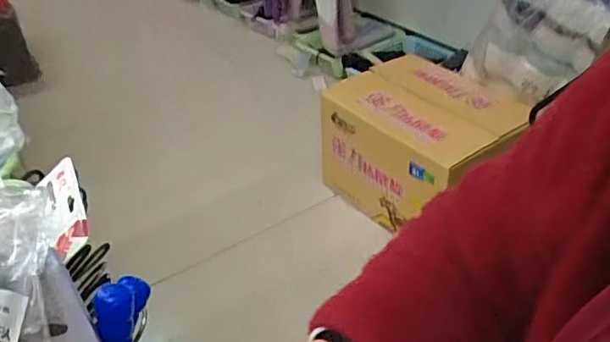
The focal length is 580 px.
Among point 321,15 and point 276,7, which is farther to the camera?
point 276,7

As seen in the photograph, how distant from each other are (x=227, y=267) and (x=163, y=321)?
0.574 ft

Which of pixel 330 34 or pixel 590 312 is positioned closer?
pixel 590 312

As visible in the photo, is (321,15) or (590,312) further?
(321,15)

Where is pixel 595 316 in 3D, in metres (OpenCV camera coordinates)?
(0.102, 0.051, 0.202)

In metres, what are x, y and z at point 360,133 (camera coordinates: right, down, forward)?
(0.123, -0.083, 1.276)

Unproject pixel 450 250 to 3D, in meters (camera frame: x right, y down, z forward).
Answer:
(0.091, 0.050, 0.363)

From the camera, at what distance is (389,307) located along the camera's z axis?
36.4 cm

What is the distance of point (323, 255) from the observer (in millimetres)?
1290

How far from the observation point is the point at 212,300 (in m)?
1.222

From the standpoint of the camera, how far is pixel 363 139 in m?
1.269

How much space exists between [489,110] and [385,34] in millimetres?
925

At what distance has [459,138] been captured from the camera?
1.192 metres

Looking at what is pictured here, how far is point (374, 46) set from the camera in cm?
200.4

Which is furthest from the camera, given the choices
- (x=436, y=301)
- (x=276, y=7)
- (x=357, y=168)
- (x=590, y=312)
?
(x=276, y=7)

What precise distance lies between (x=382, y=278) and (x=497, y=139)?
899 millimetres

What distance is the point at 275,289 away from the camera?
1246 mm

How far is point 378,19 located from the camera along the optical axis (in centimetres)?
197.0

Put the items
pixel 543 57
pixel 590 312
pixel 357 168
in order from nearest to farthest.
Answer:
pixel 590 312
pixel 543 57
pixel 357 168

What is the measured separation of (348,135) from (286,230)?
26.5cm

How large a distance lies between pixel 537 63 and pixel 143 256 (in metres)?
0.999

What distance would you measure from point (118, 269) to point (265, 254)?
0.389 meters

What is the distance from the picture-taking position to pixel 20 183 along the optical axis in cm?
67.3
